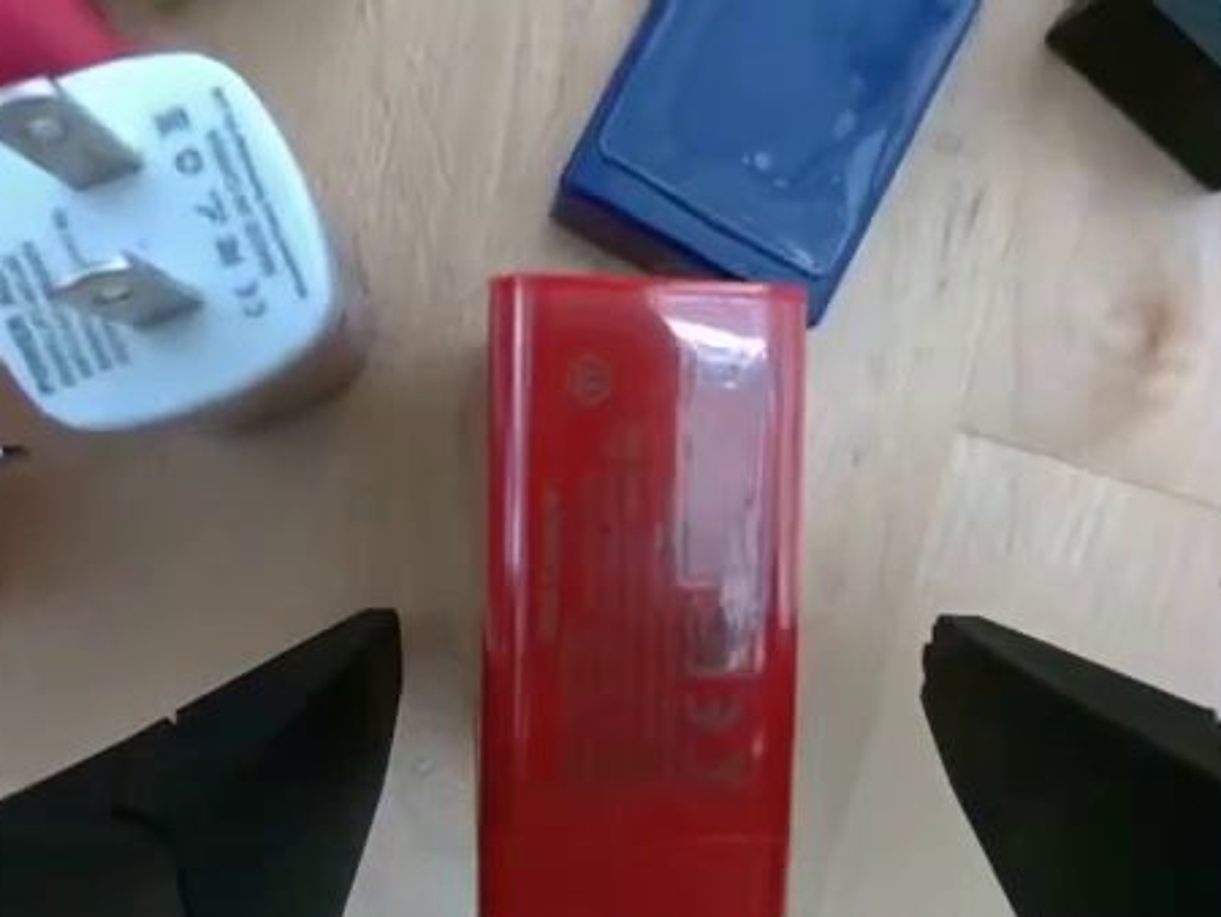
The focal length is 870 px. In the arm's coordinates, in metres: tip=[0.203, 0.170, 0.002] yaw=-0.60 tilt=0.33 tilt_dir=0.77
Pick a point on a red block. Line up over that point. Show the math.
Red block: pixel (644, 625)
Where the gripper would land: (655, 638)
Offset right in the picture ≈ -0.006 m
Offset up in the picture ≈ 0.008 m
Picture right, in the arm's axes = (cos(yaw), sin(yaw)) = (cos(-0.60), sin(-0.60)) = (0.825, -0.565)
Picture up, in the arm's axes = (-sin(yaw), cos(yaw)) = (0.565, 0.825)
Move = offset right * picture right + offset up * picture up = -0.006 * (0.825, -0.565) + 0.008 * (0.565, 0.825) = (0.000, 0.010) m
Goal = tip + move = (0.203, 0.170) + (0.000, 0.010) = (0.203, 0.180) m
Distance to move = sqrt(0.000^2 + 0.010^2) = 0.010 m
Already lined up (within 0.02 m)? 0.010 < 0.02, so yes
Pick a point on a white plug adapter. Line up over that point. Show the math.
White plug adapter: pixel (145, 259)
Where the gripper would land: (655, 638)
Offset right in the picture ≈ -0.051 m
Offset up in the picture ≈ 0.040 m
Picture right, in the arm's axes = (cos(yaw), sin(yaw)) = (cos(-0.60), sin(-0.60)) = (0.825, -0.565)
Picture up, in the arm's axes = (-sin(yaw), cos(yaw)) = (0.565, 0.825)
Move = offset right * picture right + offset up * picture up = -0.051 * (0.825, -0.565) + 0.040 * (0.565, 0.825) = (-0.019, 0.062) m
Goal = tip + move = (0.203, 0.170) + (-0.019, 0.062) = (0.184, 0.232) m
Distance to move = sqrt((-0.019)^2 + 0.062^2) = 0.065 m
Already lined up (within 0.02 m)? 0.065 >= 0.02, so no
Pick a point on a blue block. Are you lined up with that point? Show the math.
Blue block: pixel (769, 137)
Where the gripper would land: (655, 638)
Offset right in the picture ≈ 0.011 m
Offset up in the picture ≈ 0.060 m
Picture right, in the arm's axes = (cos(yaw), sin(yaw)) = (cos(-0.60), sin(-0.60)) = (0.825, -0.565)
Picture up, in the arm's axes = (-sin(yaw), cos(yaw)) = (0.565, 0.825)
Move = offset right * picture right + offset up * picture up = 0.011 * (0.825, -0.565) + 0.060 * (0.565, 0.825) = (0.043, 0.043) m
Goal = tip + move = (0.203, 0.170) + (0.043, 0.043) = (0.246, 0.213) m
Distance to move = sqrt(0.043^2 + 0.043^2) = 0.061 m
Lined up (within 0.02 m)? 0.061 >= 0.02, so no
